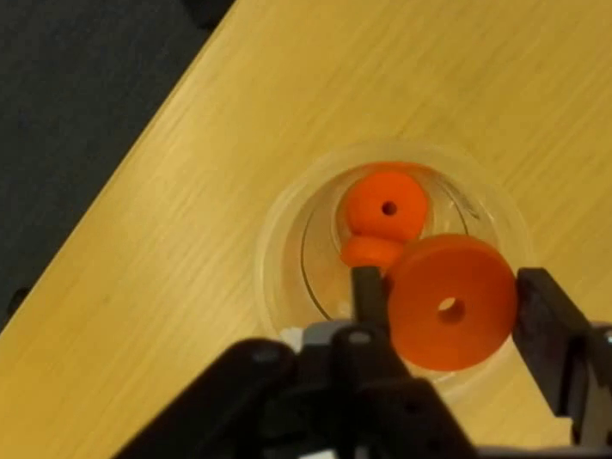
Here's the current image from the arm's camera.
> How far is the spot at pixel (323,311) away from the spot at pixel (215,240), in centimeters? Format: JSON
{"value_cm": 6.7}
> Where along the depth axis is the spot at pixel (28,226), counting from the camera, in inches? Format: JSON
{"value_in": 56.9}
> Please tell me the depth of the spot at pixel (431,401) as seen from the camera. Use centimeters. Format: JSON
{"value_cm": 9.7}
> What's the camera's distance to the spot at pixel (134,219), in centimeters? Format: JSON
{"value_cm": 33.3}
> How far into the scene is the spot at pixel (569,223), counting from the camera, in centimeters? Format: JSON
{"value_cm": 30.8}
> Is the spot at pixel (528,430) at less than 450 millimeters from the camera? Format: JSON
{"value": true}
